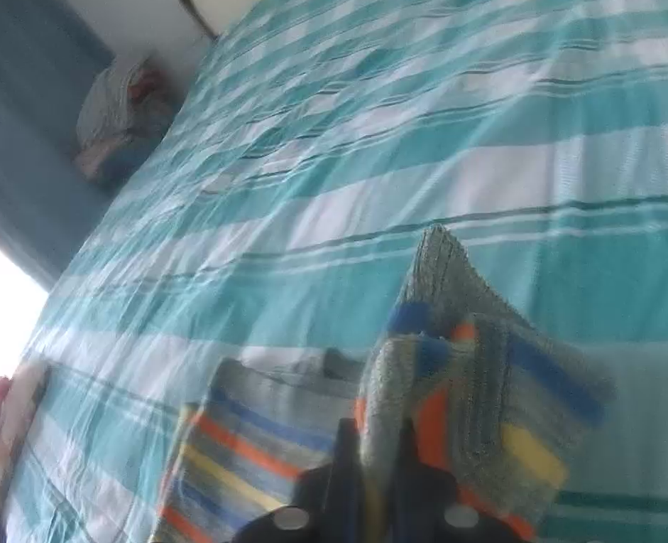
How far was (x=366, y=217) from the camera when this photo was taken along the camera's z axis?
14.45 inches

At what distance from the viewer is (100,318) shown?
0.69 m

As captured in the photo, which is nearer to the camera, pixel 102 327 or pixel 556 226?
pixel 556 226

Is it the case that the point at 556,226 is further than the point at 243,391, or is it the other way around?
the point at 243,391

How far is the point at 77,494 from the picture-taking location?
41.2 centimetres

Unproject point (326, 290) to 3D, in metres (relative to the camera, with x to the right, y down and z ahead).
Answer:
(-0.006, 0.015, 0.344)

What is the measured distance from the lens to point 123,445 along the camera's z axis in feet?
1.33

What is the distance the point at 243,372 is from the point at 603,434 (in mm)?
273

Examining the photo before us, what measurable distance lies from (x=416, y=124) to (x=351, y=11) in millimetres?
815

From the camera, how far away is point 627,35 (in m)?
0.34

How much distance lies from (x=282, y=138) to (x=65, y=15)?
2307 mm

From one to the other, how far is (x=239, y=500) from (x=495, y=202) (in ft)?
0.89

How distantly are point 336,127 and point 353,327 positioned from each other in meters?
0.37

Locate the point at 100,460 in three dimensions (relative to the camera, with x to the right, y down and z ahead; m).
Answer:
(-0.274, 0.206, 0.418)

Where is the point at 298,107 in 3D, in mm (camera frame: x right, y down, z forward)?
(-69, -305, 775)

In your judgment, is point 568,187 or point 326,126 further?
point 326,126

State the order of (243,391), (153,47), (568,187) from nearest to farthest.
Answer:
(568,187) → (243,391) → (153,47)

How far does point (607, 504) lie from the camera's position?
0.14 metres

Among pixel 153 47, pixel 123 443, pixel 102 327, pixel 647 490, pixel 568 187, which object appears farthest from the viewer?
pixel 153 47

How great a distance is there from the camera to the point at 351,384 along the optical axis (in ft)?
0.88

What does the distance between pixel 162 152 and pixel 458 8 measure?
104.5cm

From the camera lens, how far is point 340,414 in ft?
0.85

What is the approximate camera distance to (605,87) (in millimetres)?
302
